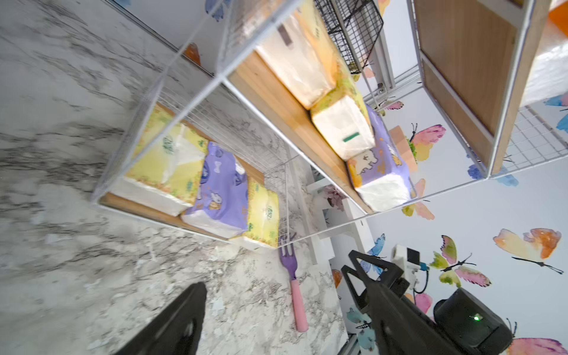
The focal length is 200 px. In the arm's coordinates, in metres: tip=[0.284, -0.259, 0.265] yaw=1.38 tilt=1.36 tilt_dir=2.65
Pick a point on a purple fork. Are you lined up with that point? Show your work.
Purple fork: at (288, 260)
Spot straight below the gripper: (88, 338)
Error right in the picture: about 0.331 m
Error up in the picture: about 0.177 m
Picture right, in the arm's axes = (cos(yaw), sin(yaw)) = (cos(1.38), sin(1.38)) = (0.190, 0.982)
Picture up, in the arm's axes = (-sin(yaw), cos(yaw)) = (-0.982, 0.190)
Move = error right * picture right + error up * picture up = 0.331 * (0.190, 0.982) + 0.177 * (-0.982, 0.190) = (-0.111, 0.359) m
New position = tip + move = (0.284, -0.259) + (-0.111, 0.359) = (0.173, 0.100) m
Length of the move = sqrt((-0.111)^2 + 0.359^2) = 0.376 m
Lined up (within 0.02 m)? 0.376 >= 0.02, so no
